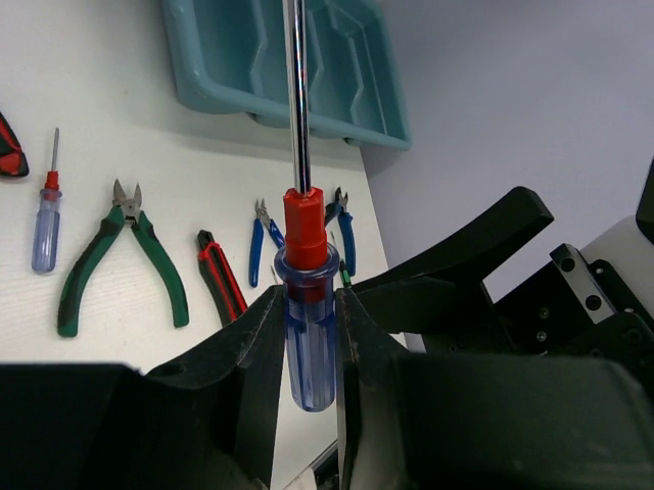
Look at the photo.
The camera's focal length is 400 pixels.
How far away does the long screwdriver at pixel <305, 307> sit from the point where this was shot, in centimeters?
13.3 cm.
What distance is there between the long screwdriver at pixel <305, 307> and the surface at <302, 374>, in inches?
1.3 in.
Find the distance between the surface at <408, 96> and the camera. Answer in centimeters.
78.1 cm.
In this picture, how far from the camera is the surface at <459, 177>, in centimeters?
74.8 cm.
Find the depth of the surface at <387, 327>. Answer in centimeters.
20.5 cm.
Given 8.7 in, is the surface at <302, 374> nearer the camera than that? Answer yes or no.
Yes.
